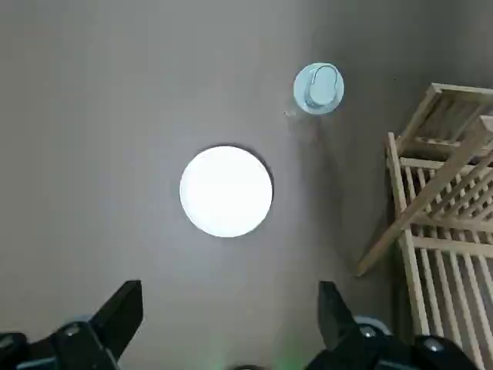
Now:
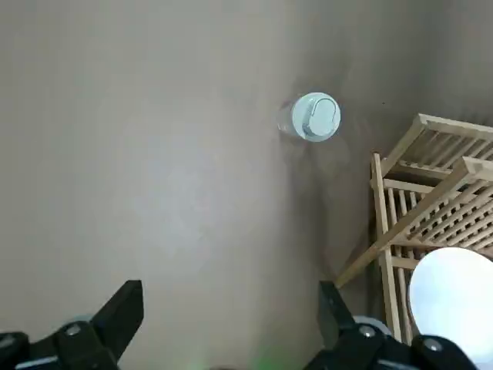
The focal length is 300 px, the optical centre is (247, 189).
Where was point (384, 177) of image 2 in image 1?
[399, 156]
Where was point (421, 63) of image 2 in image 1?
[433, 33]
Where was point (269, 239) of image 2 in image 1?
[284, 228]
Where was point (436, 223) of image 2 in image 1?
[458, 196]
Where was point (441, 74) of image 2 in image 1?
[455, 43]
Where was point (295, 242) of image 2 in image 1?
[311, 230]
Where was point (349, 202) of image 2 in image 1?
[365, 185]
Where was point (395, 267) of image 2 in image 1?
[417, 248]
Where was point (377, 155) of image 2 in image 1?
[391, 133]
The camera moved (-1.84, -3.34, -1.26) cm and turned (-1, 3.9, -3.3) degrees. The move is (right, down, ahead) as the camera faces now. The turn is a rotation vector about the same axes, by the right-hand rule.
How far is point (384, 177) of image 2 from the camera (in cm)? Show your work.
Match in image 1: (399, 156)
Lens distortion: small
Without the rotation = (399, 156) rotated by (1, -3.9, 3.3) degrees = (376, 160)
Shift in y = 160 - 177 = -17 px
Pixels from centre = 160 - 189 = -29 px
Depth = (focal length · move down - pixels from centre · move ahead) / shift = (300 · (-3.34) - (-29) · (-1.26)) / (-17) = (-1002 - 36.54) / (-17) = -1038.54 / (-17) = 61.1 cm
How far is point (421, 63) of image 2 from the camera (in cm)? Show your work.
Match in image 1: (433, 33)
Lens distortion: small
Without the rotation = (433, 33) rotated by (1, -3.9, 3.3) degrees = (416, 43)
Shift in y = 43 - 63 = -20 px
Pixels from centre = 43 - 189 = -146 px
Depth = (focal length · move down - pixels from centre · move ahead) / shift = (300 · (-3.34) - (-146) · (-1.26)) / (-20) = (-1002 - 183.96) / (-20) = -1185.96 / (-20) = 59.3 cm
